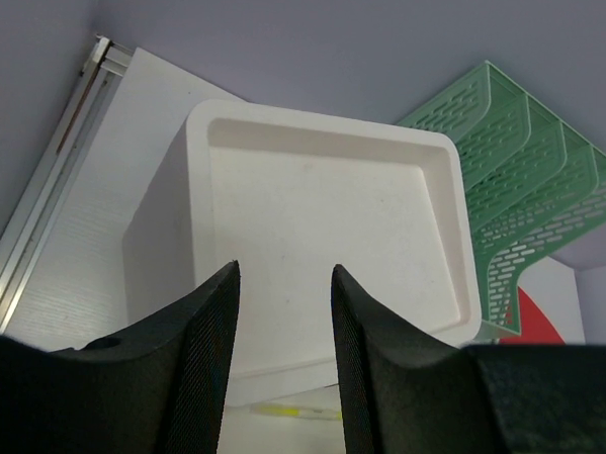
Operator: Report the depth difference of the spot at x=244, y=20 with respect to the spot at x=285, y=308. Reply in plain English.
Robot: Roughly 21.2 centimeters.
Operator: Assess if the spot at x=409, y=34 is at a larger distance from the camera than the spot at x=131, y=385.
Robot: yes
Operator: Tell me by how much the spot at x=568, y=186 is farther from the camera than the spot at x=74, y=152. Reply in plain English.
Robot: About 12.4 centimeters.
Operator: Tell me how far into the scene the spot at x=372, y=78 sits, measured from the camera. Reply in plain English.
Robot: Roughly 55.2 centimeters from the viewpoint.
Operator: Give an estimate of the distance between the spot at x=285, y=308 and the spot at x=409, y=34. Reply in plain English.
Robot: Somewhere around 38.3 centimeters.
